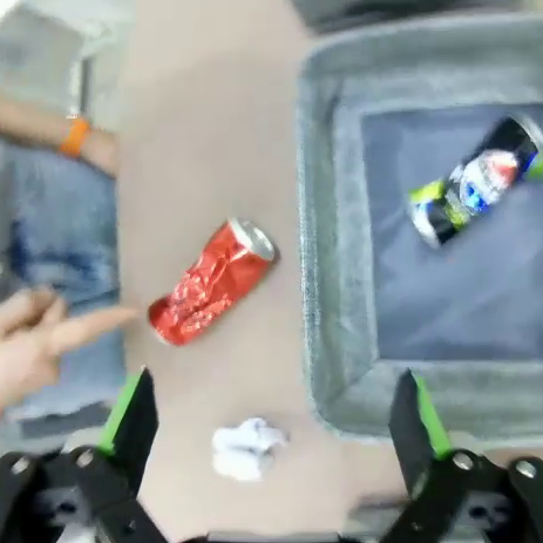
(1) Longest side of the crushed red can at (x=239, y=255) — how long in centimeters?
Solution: 13.2
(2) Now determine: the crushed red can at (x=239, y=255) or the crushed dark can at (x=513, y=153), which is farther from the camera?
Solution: crushed red can
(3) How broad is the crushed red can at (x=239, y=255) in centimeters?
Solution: 4.9
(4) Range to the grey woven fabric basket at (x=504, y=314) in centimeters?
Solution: 28.7
